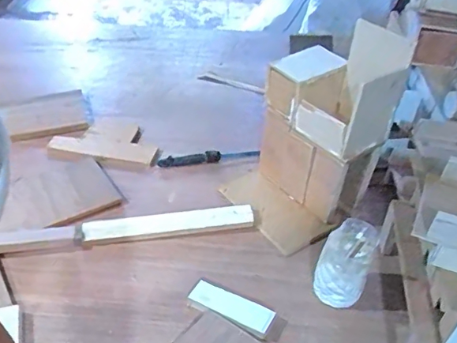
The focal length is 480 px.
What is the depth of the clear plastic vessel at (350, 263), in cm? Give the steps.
Edges: (358, 219), (330, 306)
True size ≈ 12.1 cm
Size in the image = sqrt((358 - 330)^2 + (306 - 219)^2) = 91 px
Distance = focal length * true size / size in the image = 480 * 12.1 / 91 = 63.8 cm
